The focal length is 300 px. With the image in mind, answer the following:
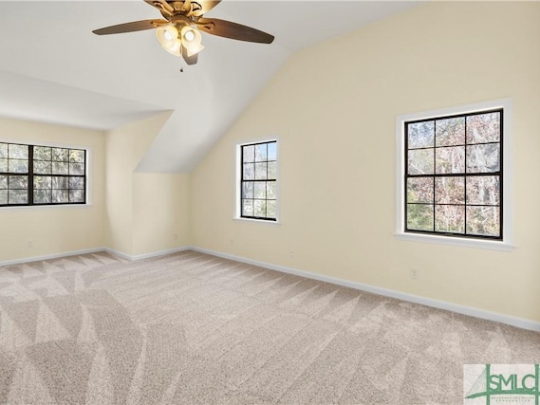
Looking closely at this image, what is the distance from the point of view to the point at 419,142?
3.61m

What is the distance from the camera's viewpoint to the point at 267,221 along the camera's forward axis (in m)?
5.06

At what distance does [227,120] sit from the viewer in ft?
17.4

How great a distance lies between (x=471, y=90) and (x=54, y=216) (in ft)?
22.0

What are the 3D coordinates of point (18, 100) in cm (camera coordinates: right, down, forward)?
(-339, -138, 386)

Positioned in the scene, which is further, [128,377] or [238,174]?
[238,174]

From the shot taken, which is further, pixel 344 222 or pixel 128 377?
pixel 344 222

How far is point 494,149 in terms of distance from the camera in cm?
319

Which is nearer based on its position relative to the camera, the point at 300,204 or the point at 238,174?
the point at 300,204

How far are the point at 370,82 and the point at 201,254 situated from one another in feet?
14.0

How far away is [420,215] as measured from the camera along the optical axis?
3.66 metres

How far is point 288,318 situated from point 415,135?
2.58m

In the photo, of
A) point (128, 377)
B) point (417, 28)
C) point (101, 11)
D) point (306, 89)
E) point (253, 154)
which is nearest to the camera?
point (128, 377)

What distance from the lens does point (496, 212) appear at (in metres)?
3.22

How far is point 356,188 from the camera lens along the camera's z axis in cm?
397

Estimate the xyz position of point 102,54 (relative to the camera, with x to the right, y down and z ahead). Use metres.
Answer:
(-1.84, -1.63, 3.20)

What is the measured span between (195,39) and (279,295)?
9.67 feet

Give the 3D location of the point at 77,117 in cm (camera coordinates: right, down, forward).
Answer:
(-321, -142, 482)

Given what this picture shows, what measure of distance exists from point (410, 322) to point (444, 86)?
254 cm

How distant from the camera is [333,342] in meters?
2.65

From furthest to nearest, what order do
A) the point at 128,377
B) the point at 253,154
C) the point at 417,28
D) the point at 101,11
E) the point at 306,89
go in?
the point at 253,154 → the point at 306,89 → the point at 417,28 → the point at 101,11 → the point at 128,377

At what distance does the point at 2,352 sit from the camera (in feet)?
7.69

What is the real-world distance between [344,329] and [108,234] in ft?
16.9
